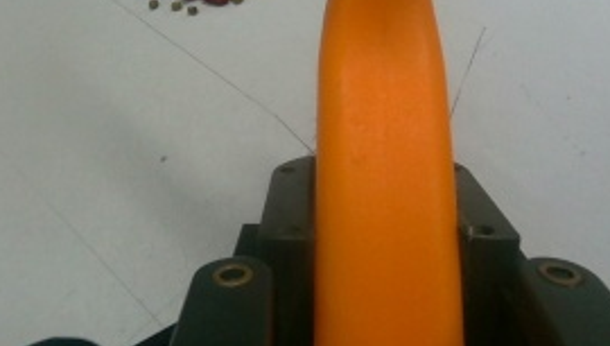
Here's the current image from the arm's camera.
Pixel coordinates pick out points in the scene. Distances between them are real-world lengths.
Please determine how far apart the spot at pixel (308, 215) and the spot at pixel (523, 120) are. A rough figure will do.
Approx. 0.16 m.
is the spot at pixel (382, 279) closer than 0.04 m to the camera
Nope.
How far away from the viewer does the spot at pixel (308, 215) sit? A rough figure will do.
Approx. 0.08 m.
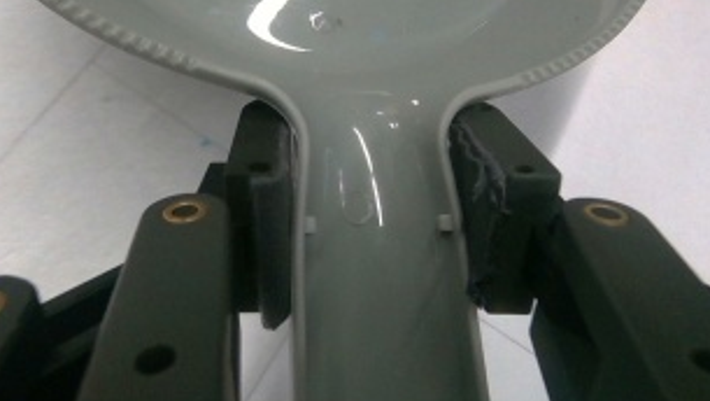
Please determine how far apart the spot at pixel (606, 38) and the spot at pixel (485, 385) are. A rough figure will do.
Approx. 0.08 m.
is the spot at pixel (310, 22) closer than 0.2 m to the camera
Yep.
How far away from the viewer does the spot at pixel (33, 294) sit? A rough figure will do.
Approx. 0.06 m.
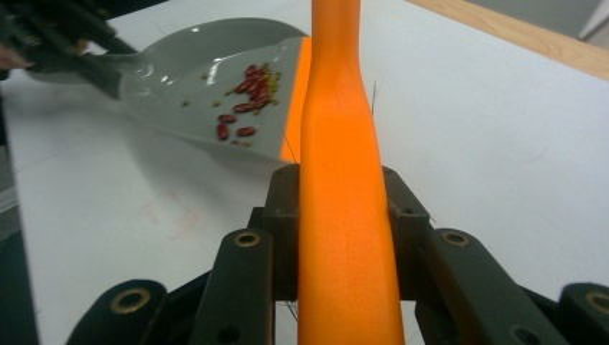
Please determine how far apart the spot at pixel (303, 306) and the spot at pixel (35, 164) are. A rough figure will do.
Approx. 0.32 m.
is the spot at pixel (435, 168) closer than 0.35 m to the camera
Yep.
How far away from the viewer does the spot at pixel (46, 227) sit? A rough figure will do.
Approx. 0.24 m.
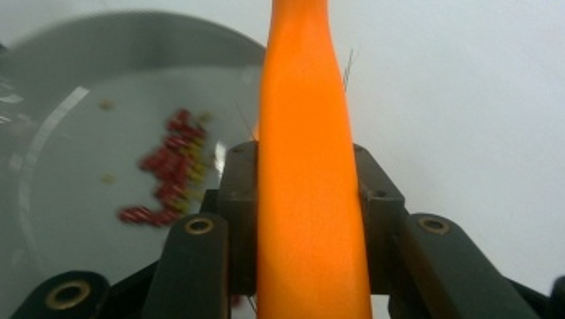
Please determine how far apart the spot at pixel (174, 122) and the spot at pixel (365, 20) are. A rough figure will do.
Approx. 0.15 m.
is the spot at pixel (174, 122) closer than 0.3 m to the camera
Yep.
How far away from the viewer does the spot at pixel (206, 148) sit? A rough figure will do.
Approx. 0.19 m.
